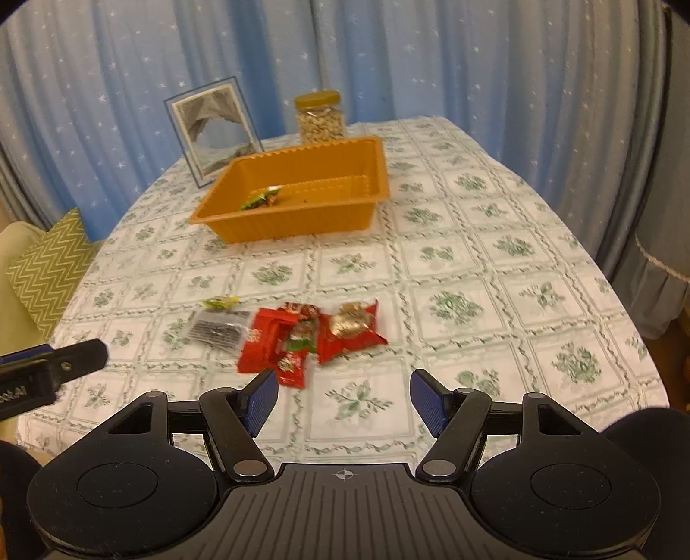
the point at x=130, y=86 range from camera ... 67.5 centimeters
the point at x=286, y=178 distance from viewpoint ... 53.9 centimeters
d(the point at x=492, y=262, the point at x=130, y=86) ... 109.6 centimeters
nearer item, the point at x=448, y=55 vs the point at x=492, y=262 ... the point at x=492, y=262
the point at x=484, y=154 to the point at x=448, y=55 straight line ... 44.1 centimeters
